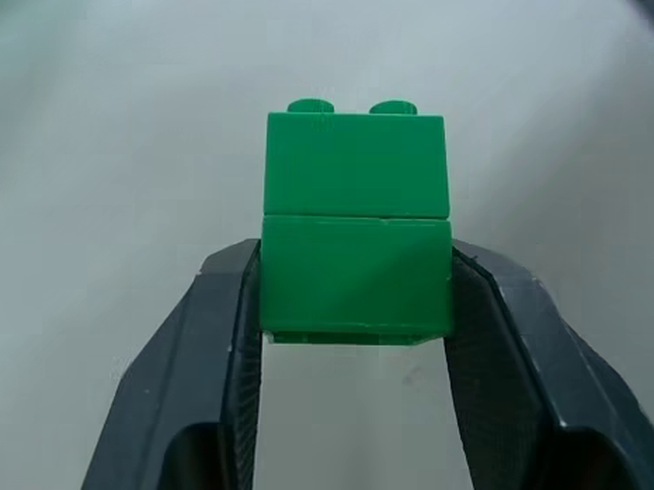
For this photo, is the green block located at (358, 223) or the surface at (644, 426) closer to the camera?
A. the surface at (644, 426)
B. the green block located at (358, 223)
A.
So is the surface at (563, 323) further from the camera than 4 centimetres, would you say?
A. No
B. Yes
B.
